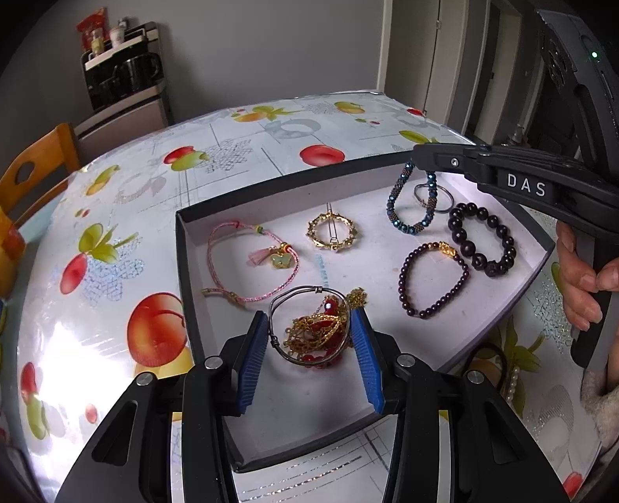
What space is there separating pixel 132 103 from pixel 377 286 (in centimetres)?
100.6

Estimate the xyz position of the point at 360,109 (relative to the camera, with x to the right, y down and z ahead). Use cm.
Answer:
(10.3, -28.7, 42.0)

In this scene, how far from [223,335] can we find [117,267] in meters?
0.138

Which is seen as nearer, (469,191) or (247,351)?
(247,351)

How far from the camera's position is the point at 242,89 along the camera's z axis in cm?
103.9

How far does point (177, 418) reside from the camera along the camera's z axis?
104 millimetres

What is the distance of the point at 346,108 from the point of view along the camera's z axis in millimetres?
420

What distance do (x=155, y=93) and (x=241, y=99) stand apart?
1.835 feet

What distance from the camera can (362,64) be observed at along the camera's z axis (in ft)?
3.793

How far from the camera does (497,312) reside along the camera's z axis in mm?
143

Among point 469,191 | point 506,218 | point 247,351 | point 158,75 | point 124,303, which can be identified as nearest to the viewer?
point 247,351

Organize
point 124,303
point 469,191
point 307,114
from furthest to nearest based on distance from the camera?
point 307,114
point 469,191
point 124,303

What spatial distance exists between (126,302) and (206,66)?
1244 mm

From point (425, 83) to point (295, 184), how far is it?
7.859ft

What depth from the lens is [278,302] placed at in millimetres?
156

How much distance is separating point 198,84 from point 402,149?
3.783 feet

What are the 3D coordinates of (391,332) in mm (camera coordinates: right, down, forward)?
(52, 51, 141)

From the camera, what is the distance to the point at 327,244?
179 millimetres

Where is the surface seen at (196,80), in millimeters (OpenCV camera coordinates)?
(-567, -861, 885)

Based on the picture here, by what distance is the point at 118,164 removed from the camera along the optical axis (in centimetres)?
31.4

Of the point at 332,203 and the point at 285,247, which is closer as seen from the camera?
the point at 285,247

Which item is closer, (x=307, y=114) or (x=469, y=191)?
(x=469, y=191)

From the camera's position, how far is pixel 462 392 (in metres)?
0.056
